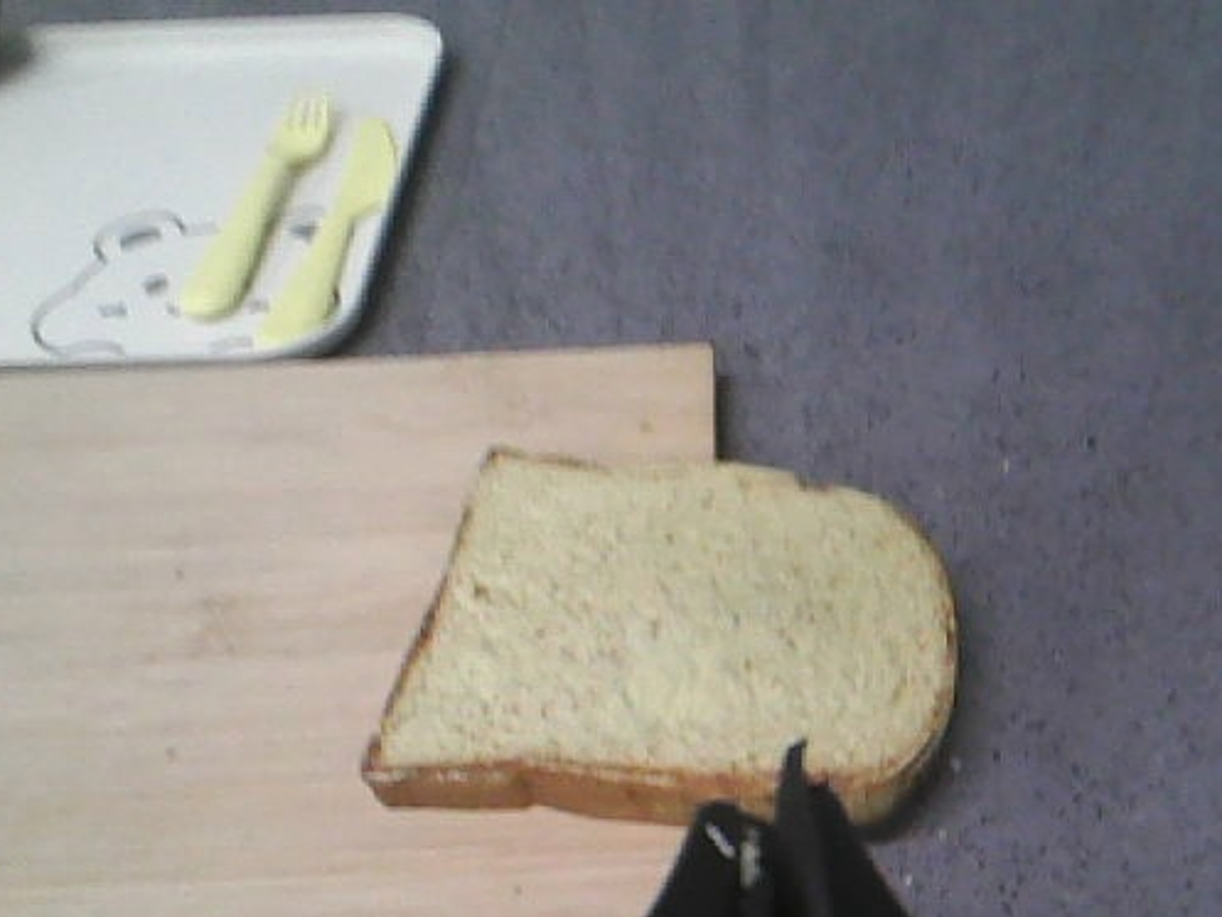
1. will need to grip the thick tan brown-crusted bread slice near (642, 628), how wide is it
5.5 inches
